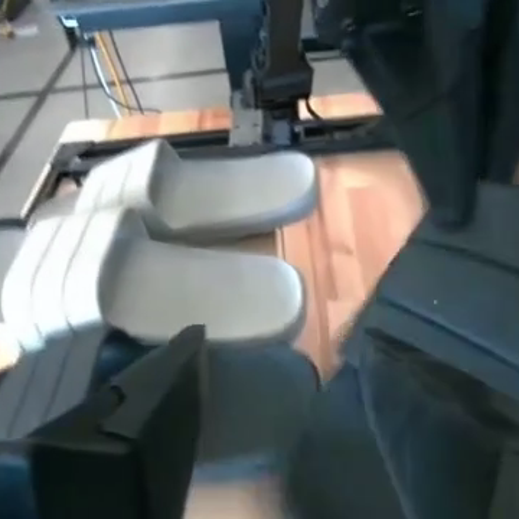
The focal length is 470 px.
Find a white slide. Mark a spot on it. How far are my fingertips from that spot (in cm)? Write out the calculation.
Where the fingertips would meet: at (285, 346), depth: about 11.0 cm
White slide: at (216, 199), depth: about 40.0 cm
Ahead = object depth - fingertip depth = 40.0 - 11.0 = 29.0 cm
Right of the fingertips: about -3.2 cm
Down from the fingertips: about -7.5 cm
Distance = sqrt(ahead^2 + right^2 + down^2) = sqrt(29.0^2 + (-3.2)^2 + (-7.5)^2) = 30.1 cm
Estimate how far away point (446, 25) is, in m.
0.13
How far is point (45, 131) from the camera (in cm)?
265.4
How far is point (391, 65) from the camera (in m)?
0.15
